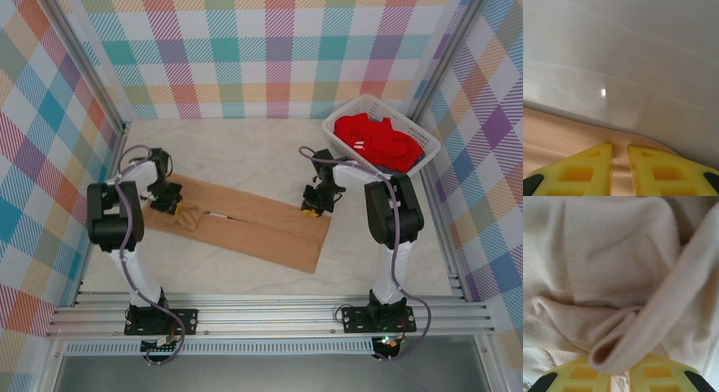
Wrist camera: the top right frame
What's the distance to the tan t-shirt hem @ (621, 150) from the camera position? I need it in inches. Round it. Just the number.
3
